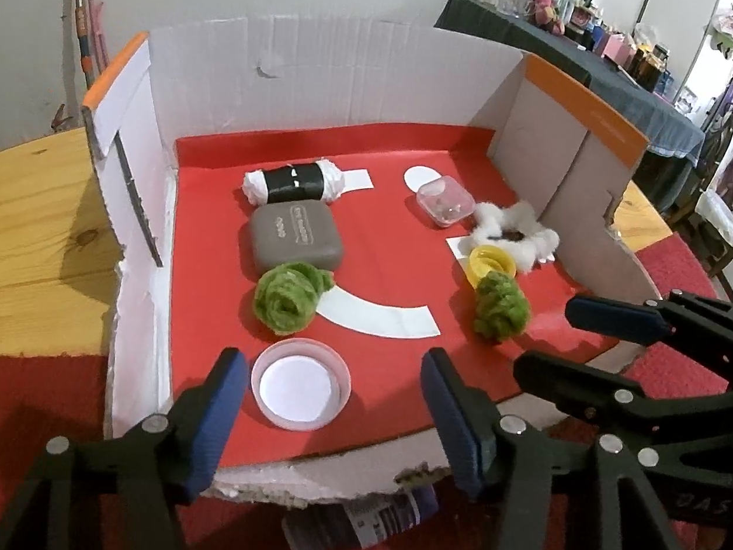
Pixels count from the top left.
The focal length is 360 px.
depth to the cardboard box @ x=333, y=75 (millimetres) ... 220
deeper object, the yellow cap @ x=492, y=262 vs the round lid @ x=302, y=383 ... yellow cap
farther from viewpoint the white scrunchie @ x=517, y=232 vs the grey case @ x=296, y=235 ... white scrunchie
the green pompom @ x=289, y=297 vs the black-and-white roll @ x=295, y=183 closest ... green pompom
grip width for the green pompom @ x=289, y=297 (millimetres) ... 31
